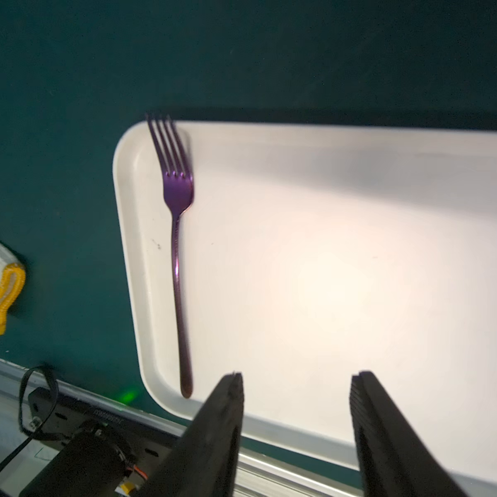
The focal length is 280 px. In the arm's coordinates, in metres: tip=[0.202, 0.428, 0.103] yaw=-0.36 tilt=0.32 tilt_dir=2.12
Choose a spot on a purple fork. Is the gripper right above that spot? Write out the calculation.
Purple fork: at (176, 258)
Spot straight below the gripper: (334, 288)
Offset right in the picture ≈ -0.113 m
Offset up in the picture ≈ 0.011 m
Picture right, in the arm's axes = (cos(yaw), sin(yaw)) = (cos(-0.36), sin(-0.36)) = (0.936, -0.352)
Picture up, in the arm's axes = (-sin(yaw), cos(yaw)) = (0.352, 0.936)
Move = offset right · picture right + offset up · picture up = -0.113 · (0.936, -0.352) + 0.011 · (0.352, 0.936) = (-0.102, 0.050) m
New position = tip + move = (0.202, 0.428) + (-0.102, 0.050) = (0.100, 0.478) m
Length of the move = √((-0.102)² + 0.050²) = 0.114 m
Lined up (within 0.02 m)? 0.114 ≥ 0.02, so no
